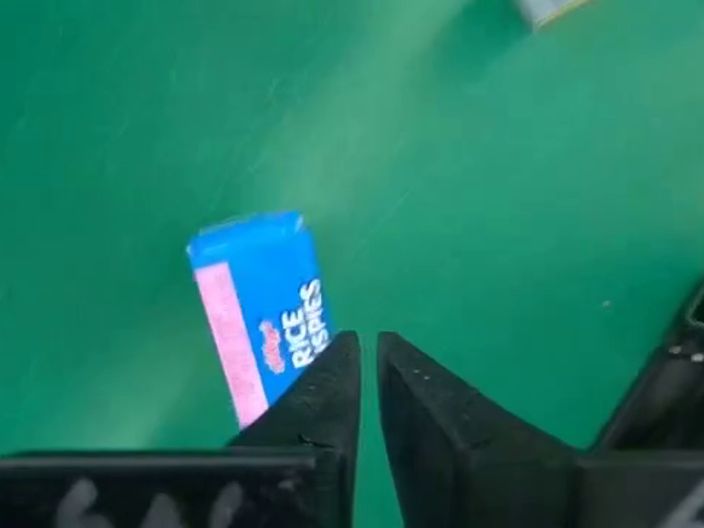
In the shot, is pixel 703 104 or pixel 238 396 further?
pixel 703 104

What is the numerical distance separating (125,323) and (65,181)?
0.267 feet

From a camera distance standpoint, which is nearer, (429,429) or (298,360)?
(429,429)

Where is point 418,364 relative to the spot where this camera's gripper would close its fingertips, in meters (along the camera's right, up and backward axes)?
(0.008, 0.002, 0.023)

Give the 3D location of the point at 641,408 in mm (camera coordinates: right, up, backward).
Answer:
(206, -103, -347)

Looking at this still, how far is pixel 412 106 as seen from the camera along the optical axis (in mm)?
287

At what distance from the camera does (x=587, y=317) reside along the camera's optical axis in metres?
0.337

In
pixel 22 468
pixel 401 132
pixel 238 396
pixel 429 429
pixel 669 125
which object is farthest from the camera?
pixel 669 125

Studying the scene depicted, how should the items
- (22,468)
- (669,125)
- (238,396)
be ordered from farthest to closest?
(669,125)
(238,396)
(22,468)

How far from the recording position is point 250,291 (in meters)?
0.147

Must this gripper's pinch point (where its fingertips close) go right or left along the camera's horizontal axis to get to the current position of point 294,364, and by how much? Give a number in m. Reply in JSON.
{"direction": "left", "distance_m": 0.023}

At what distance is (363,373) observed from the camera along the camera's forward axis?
8.3 centimetres

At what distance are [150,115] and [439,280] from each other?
19.3 cm

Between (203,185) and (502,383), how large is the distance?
9.08 inches

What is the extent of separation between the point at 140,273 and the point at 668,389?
36.6 centimetres

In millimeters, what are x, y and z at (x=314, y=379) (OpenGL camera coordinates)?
(-6, -19, -79)

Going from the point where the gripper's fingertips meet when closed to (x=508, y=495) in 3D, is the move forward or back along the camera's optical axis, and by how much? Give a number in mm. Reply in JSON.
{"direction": "back", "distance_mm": 65}

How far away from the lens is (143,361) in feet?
0.848

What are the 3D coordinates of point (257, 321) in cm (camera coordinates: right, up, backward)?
(-3.0, -1.8, -14.9)

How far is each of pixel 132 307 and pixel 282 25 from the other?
176 mm

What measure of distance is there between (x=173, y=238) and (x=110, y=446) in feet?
0.404

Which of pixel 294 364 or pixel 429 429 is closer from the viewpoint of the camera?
pixel 429 429

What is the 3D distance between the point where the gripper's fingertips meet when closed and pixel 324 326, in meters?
0.049

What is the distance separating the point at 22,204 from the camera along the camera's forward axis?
234 mm

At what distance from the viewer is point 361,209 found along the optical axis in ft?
0.933

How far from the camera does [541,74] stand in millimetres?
310

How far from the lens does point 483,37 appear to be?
0.971ft
